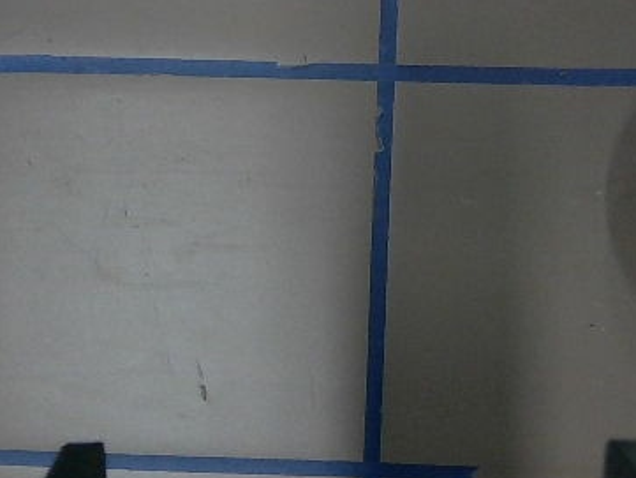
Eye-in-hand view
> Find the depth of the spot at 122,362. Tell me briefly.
Approximately 494 millimetres.
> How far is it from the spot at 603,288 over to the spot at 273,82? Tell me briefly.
Roughly 228 millimetres in a straight line.
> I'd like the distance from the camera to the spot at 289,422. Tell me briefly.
Depth: 502 millimetres.
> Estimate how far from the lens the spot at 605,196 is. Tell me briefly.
Somewhere near 484 millimetres.
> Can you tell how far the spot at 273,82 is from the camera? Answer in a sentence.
I'd say 469 millimetres.
